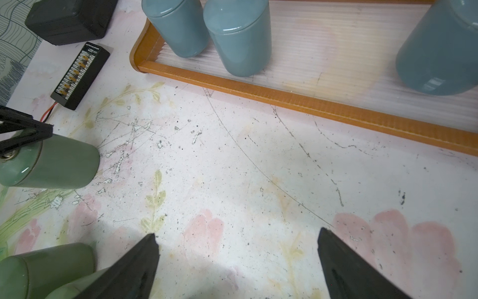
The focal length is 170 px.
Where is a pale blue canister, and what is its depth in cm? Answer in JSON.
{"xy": [238, 20], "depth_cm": 17.1}
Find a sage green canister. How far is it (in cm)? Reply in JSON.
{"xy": [58, 162], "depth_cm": 24.9}
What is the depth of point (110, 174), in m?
0.289
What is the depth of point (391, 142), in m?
0.191
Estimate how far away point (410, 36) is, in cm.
17.1
